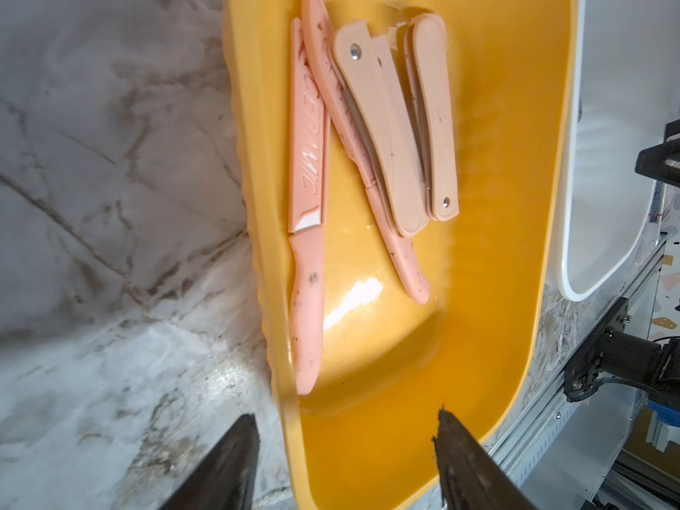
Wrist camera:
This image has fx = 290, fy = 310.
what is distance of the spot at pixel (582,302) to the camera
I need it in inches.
15.0 in.
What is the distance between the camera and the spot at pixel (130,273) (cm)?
11.8 cm.
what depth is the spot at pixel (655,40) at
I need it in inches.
13.5 in.
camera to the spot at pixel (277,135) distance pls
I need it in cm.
13.2 cm.
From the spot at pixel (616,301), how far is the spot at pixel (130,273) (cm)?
64.2 cm.
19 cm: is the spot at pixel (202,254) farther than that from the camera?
Nope.
